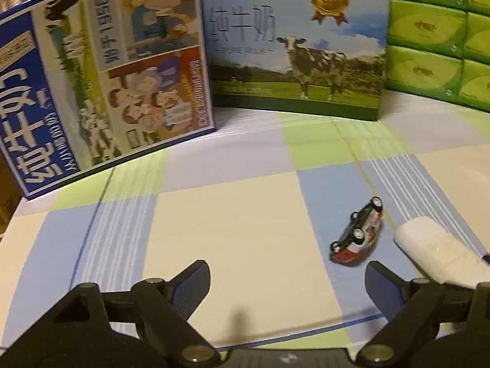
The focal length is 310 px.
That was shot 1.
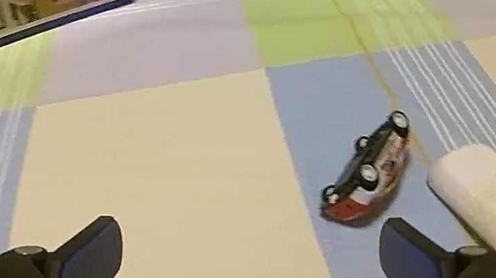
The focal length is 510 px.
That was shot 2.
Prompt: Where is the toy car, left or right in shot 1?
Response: right

